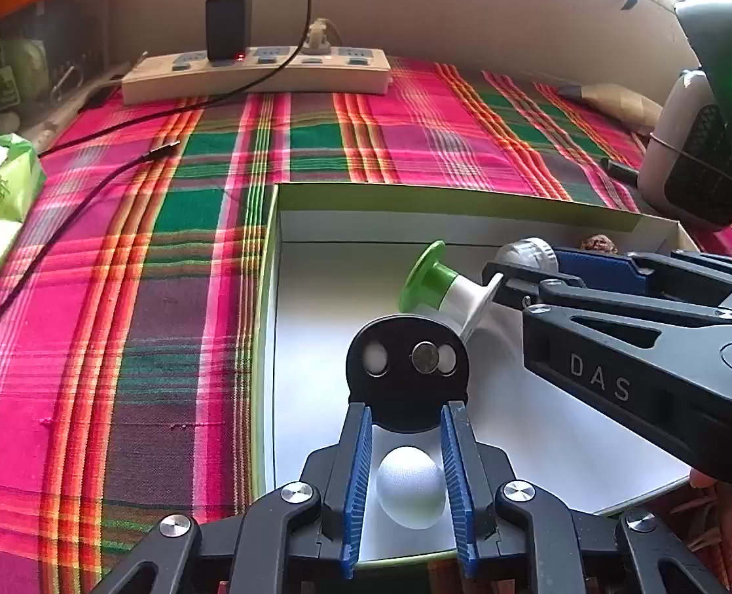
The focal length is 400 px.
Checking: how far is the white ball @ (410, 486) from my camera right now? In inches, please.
4.0
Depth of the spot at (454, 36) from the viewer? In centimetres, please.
43.0
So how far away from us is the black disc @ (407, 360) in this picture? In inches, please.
5.1
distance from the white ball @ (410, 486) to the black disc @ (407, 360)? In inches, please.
1.7
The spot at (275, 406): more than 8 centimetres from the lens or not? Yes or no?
yes
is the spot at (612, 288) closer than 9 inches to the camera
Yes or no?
yes
